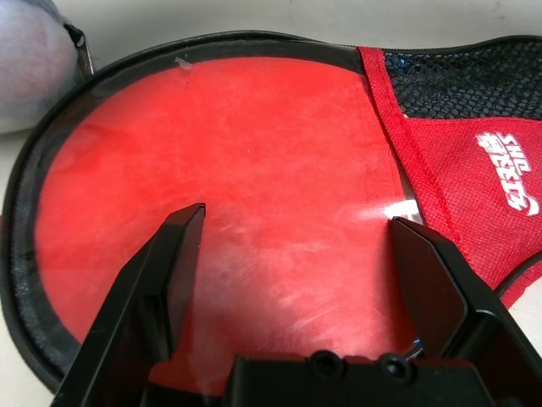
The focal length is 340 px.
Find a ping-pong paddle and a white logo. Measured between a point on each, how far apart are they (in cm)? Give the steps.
Ping-pong paddle: at (253, 153), depth ≈ 14.2 cm
White logo: at (510, 174), depth ≈ 15.2 cm
Gap across the image ≈ 11.7 cm
Depth gap = 15.2 - 14.2 = 1.0 cm
Distance = √(gap across the image² + depth gap²) = √(11.7² + 1.0²) = 11.7 cm
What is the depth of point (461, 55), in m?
0.181
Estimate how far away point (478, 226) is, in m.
0.141
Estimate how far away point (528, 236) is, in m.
0.141
